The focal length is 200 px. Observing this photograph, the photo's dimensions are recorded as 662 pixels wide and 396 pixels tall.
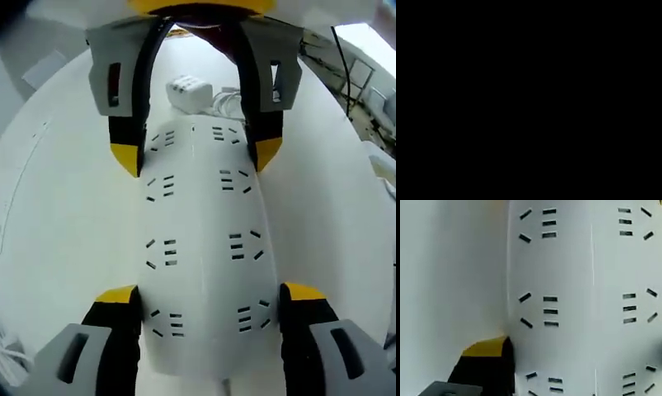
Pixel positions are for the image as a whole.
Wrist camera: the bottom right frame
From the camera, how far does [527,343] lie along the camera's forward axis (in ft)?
0.362

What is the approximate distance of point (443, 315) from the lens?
150mm

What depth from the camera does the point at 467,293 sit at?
5.62 inches

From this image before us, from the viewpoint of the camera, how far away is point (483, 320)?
0.464 feet

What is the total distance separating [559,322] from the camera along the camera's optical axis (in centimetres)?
10.2

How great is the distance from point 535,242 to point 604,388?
0.288ft

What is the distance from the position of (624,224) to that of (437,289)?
0.140m

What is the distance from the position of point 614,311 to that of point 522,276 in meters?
0.051

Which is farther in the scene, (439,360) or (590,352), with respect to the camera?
(439,360)

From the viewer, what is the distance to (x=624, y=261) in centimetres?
9.4

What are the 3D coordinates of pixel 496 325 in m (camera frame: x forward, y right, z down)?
(0.139, -0.024, 0.020)

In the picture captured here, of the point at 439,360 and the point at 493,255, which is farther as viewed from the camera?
the point at 439,360

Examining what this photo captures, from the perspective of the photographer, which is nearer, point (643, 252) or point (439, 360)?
point (643, 252)

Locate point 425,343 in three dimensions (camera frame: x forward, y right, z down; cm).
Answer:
(15.8, -9.5, 4.4)

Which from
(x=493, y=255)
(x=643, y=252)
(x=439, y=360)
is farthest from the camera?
(x=439, y=360)

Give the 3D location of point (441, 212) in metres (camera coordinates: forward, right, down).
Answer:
(0.144, -0.077, -0.062)

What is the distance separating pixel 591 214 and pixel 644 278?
44 mm

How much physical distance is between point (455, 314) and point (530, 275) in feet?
0.244

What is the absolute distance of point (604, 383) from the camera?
0.098m

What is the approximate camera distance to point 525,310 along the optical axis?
110 mm

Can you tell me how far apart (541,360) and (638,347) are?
0.053 m

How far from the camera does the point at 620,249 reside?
3.68 inches

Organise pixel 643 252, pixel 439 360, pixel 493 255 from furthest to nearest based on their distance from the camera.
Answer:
pixel 439 360, pixel 493 255, pixel 643 252
